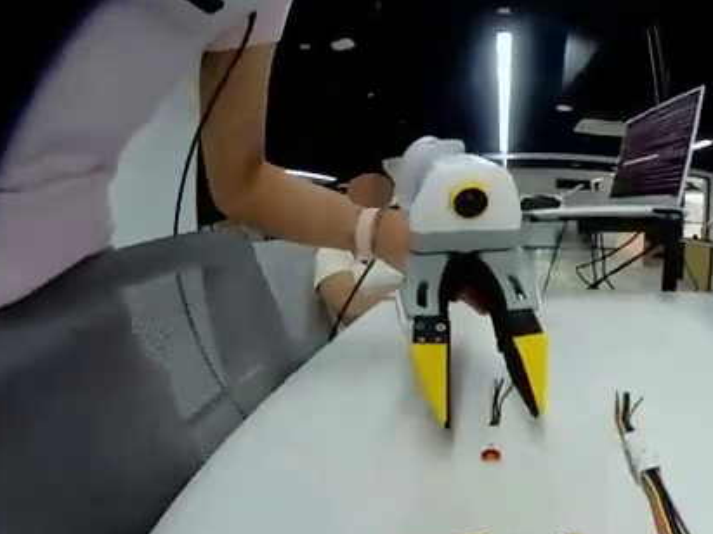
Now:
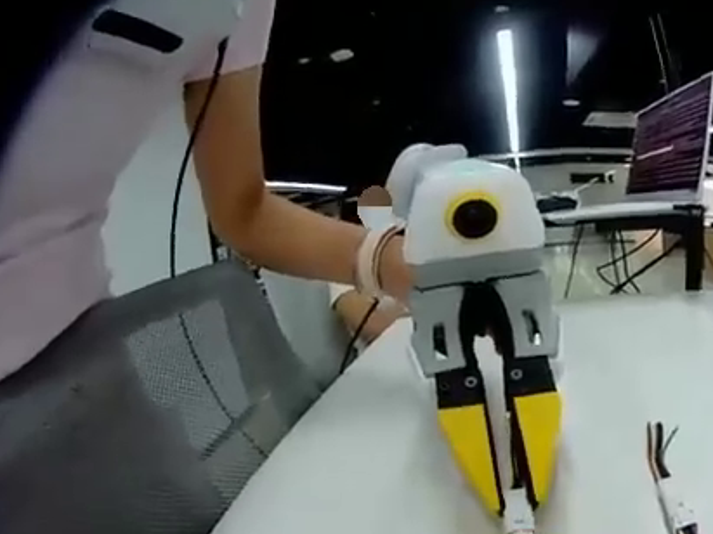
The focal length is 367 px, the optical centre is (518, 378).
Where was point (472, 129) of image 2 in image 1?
[466, 128]
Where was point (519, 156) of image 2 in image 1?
[508, 158]
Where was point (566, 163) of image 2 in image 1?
[553, 169]
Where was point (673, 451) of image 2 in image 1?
[640, 416]
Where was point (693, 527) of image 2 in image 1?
[656, 471]
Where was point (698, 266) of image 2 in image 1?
[676, 274]
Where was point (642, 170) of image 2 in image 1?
[626, 177]
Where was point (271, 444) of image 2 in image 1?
[254, 404]
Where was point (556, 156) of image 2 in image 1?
[543, 161]
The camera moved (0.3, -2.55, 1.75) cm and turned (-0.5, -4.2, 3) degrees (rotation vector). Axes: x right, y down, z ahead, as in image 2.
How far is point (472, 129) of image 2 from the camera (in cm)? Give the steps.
Same point in image 1: (466, 128)
Lens distortion: too large to triangulate
Depth ≈ 426.2 cm
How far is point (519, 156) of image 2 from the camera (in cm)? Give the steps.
Same point in image 1: (508, 158)
Lens distortion: too large to triangulate
Depth ≈ 516.3 cm
